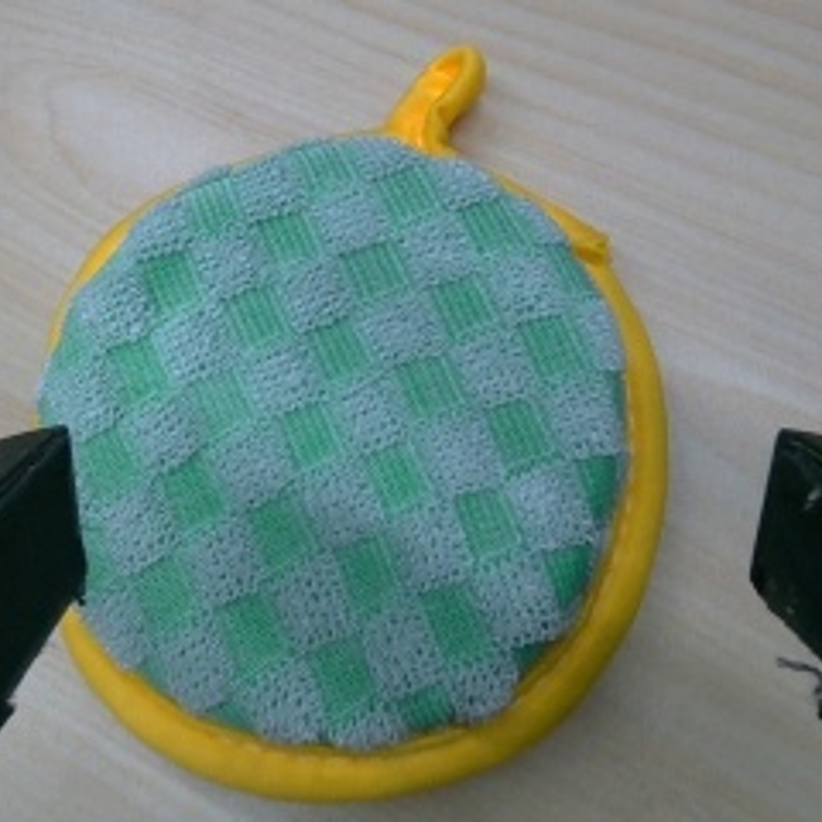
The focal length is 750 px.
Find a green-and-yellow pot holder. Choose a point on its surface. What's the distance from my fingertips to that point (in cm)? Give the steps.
Where the fingertips would meet: at (410, 453), depth ≈ 11.2 cm
Green-and-yellow pot holder: at (354, 450), depth ≈ 12.3 cm
Forward = object depth − fingertip depth = 12.3 − 11.2 = 1.1 cm
Right of the fingertips ≈ -0.8 cm
Down from the fingertips ≈ 0.0 cm
Straight-line distance = √(forward² + right² + down²) = √(1.1² + (-0.8)² + 0.0²) = 1.4 cm
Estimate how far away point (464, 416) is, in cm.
12.2
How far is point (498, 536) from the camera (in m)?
0.117
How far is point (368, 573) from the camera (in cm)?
11.9
